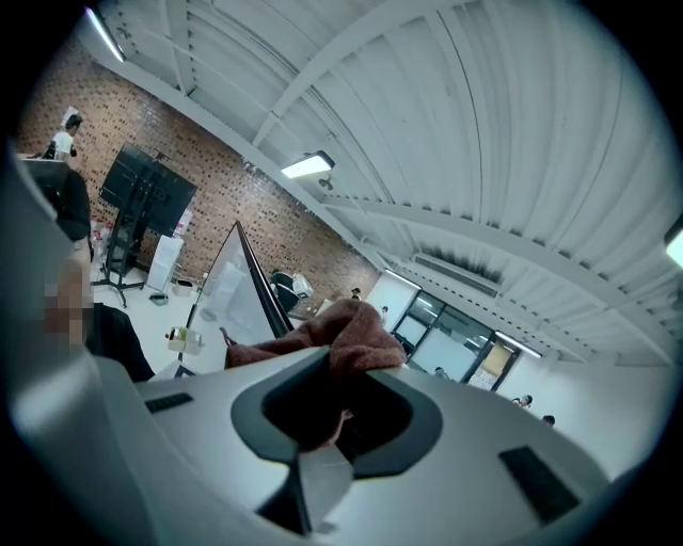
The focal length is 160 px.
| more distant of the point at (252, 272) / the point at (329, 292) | point at (329, 292) |
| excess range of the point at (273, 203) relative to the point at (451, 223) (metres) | 1.24 |
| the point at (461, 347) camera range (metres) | 3.53 |
